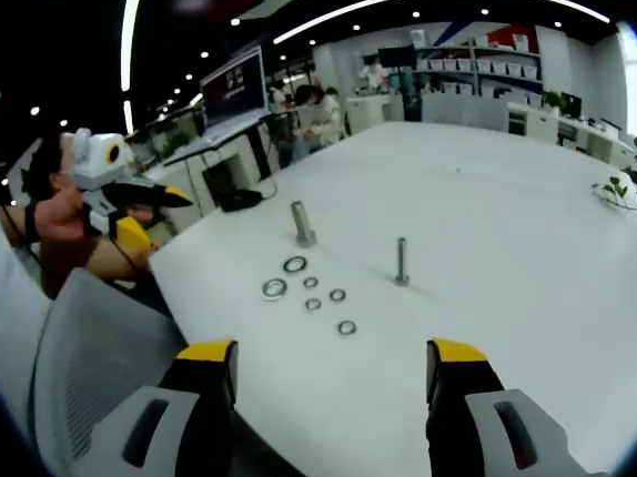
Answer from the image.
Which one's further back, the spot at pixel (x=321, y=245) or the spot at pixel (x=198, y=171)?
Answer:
the spot at pixel (x=198, y=171)
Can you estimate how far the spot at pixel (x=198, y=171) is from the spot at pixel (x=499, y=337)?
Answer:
223.1 centimetres
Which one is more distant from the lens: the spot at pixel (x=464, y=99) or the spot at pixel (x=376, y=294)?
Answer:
the spot at pixel (x=464, y=99)
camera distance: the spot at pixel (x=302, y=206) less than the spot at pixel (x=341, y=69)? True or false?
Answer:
true
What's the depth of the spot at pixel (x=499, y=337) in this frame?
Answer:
16.2 centimetres
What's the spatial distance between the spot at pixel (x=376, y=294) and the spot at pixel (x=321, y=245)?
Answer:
12.6 centimetres
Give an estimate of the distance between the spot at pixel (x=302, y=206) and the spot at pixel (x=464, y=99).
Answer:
104.4 centimetres
